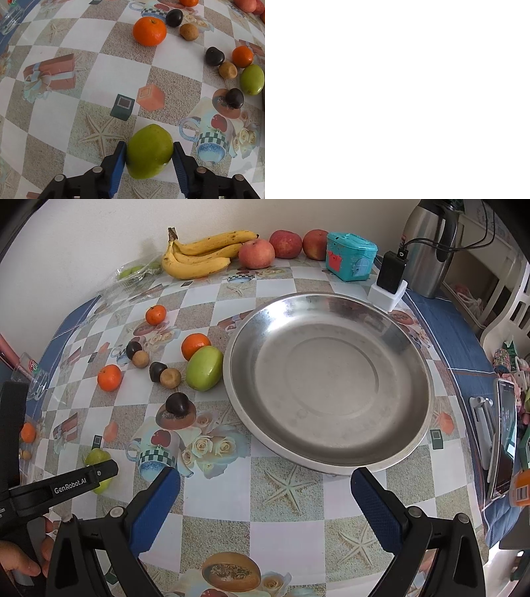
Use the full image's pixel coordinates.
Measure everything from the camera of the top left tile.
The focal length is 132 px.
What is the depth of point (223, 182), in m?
0.066
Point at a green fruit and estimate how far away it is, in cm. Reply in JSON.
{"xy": [148, 152], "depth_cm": 9.6}
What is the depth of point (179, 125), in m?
0.136
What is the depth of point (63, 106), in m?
0.125
